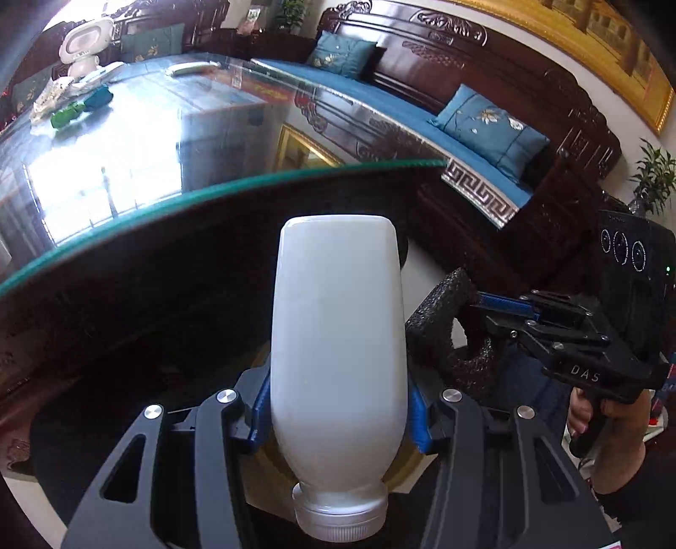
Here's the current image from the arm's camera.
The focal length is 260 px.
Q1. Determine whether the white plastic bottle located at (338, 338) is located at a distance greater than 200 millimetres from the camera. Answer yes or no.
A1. No.

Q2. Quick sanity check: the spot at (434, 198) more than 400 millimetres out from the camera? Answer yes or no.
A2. Yes.

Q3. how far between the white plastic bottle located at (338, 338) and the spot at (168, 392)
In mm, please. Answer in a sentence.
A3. The real-world distance between the white plastic bottle located at (338, 338) and the spot at (168, 392) is approximately 306 millimetres.

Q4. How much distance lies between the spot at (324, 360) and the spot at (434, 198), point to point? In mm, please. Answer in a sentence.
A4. As the crow flies, the spot at (324, 360) to the spot at (434, 198) is 803 millimetres.

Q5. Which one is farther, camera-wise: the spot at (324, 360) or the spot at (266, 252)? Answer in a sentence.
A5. Comparing the spot at (324, 360) with the spot at (266, 252), the object at greater depth is the spot at (266, 252).

